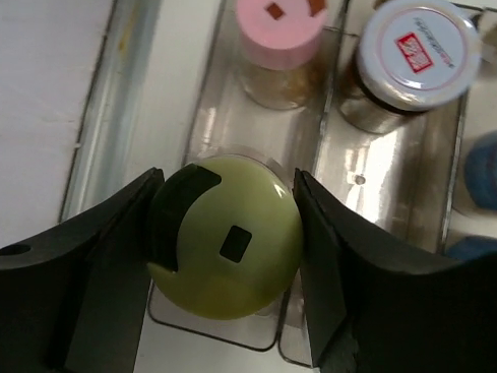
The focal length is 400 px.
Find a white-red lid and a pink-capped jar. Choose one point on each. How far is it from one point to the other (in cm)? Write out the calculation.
White-red lid: at (419, 53), depth ≈ 20.3 cm
Pink-capped jar: at (281, 2), depth ≈ 20.2 cm
Offset across the image ≈ 7.6 cm
Depth offset = 20.3 - 20.2 = 0.1 cm
Total distance = sqrt(offset across the image^2 + depth offset^2) = sqrt(7.6^2 + 0.1^2) = 7.6 cm
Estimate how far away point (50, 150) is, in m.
0.31
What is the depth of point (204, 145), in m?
0.30
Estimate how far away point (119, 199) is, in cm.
11.0
